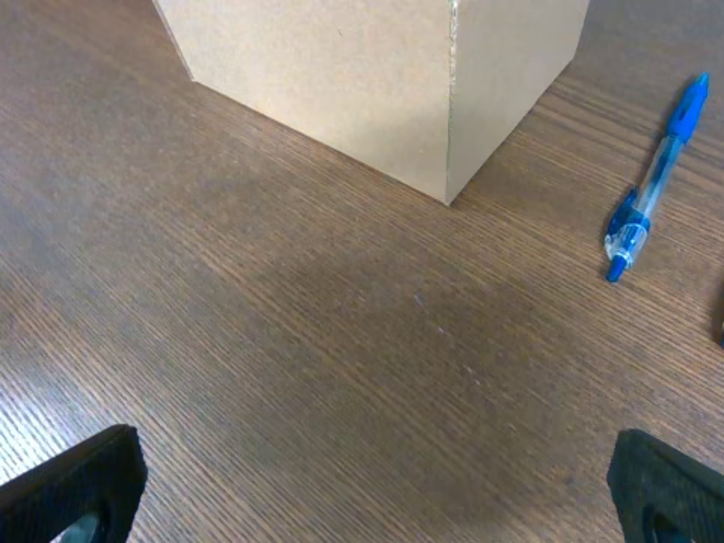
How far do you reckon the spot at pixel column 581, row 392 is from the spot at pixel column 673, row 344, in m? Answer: 0.043 metres or so.
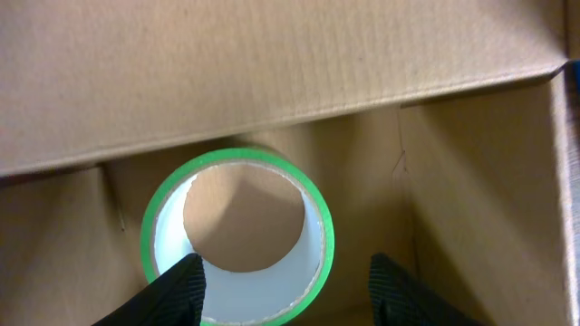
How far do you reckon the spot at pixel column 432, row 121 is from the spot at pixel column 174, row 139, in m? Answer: 0.128 metres or so.
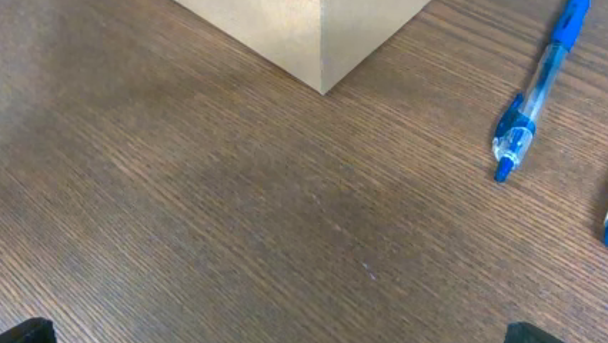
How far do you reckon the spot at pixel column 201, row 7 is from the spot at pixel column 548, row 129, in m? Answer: 0.199 metres or so.
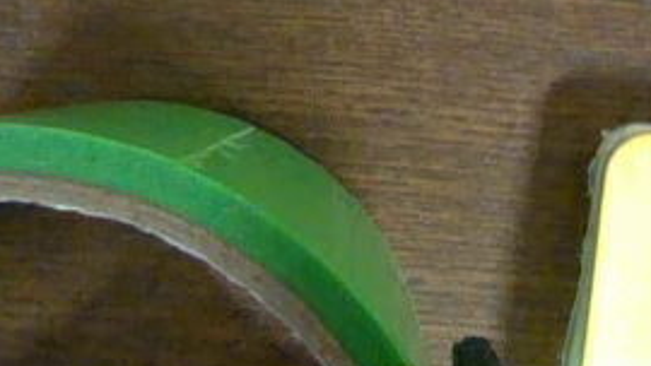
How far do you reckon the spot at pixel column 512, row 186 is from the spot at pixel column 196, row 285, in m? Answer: 0.051 metres or so.
